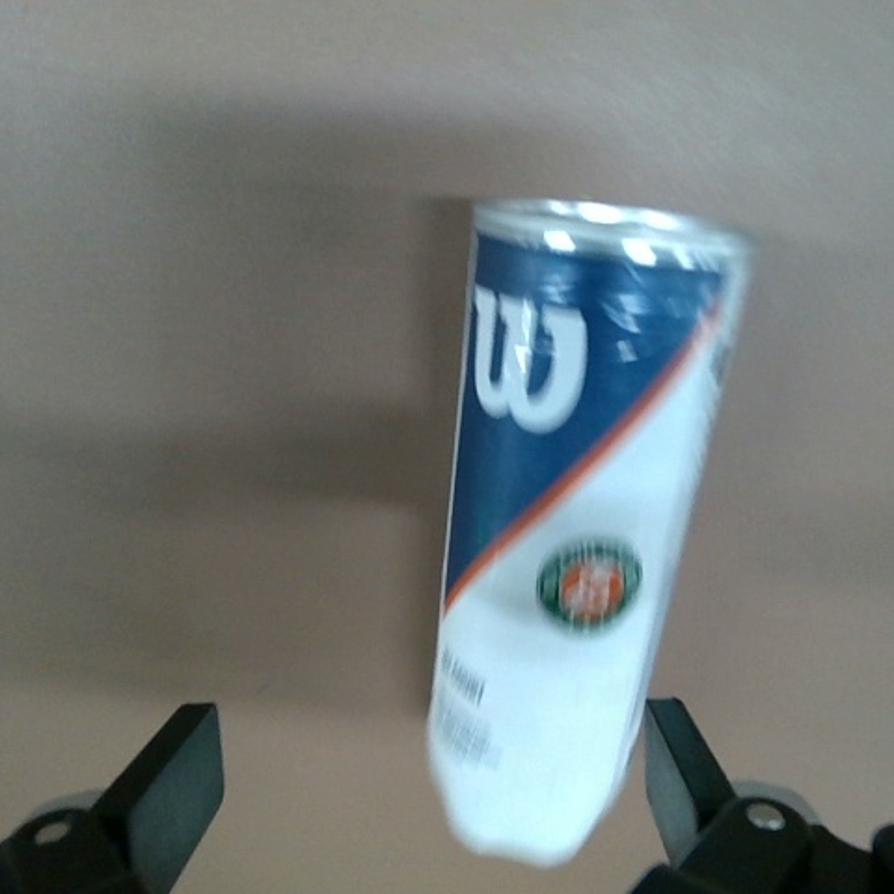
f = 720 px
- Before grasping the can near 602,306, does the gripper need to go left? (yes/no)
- no
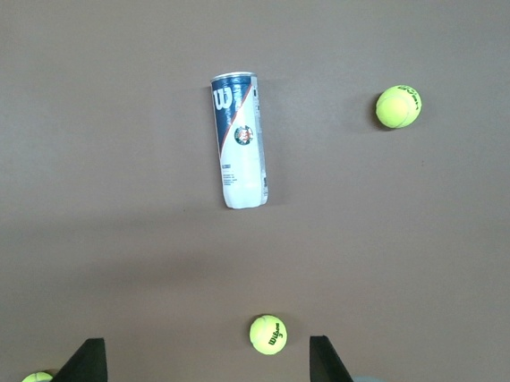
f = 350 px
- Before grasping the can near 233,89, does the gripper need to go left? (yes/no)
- no
